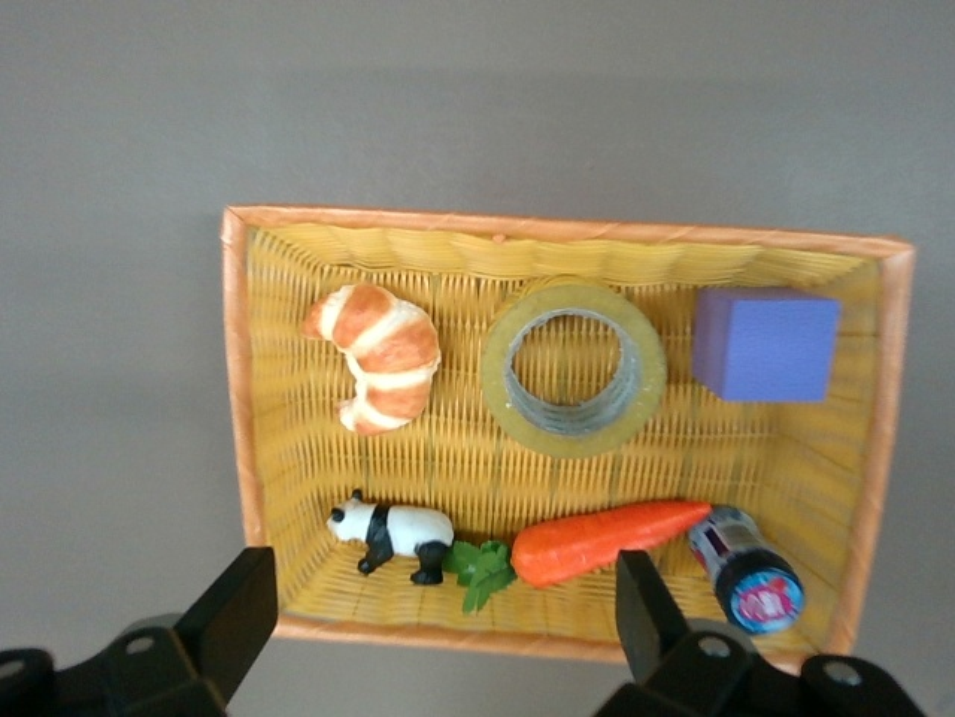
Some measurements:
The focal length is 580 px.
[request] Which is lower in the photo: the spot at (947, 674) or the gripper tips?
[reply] The spot at (947, 674).
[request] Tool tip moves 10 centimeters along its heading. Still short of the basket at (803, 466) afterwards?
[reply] Yes.
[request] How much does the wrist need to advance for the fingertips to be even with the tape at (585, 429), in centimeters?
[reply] About 20.6 centimeters.
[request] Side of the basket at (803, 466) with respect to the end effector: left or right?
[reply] Right.
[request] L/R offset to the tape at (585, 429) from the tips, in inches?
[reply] 3.0 inches to the right.
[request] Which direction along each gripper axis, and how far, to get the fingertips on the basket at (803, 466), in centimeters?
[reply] 23.0 centimeters to the right, then 2.8 centimeters down, then 22.9 centimeters forward.
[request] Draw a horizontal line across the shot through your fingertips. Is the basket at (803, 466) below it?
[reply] No.
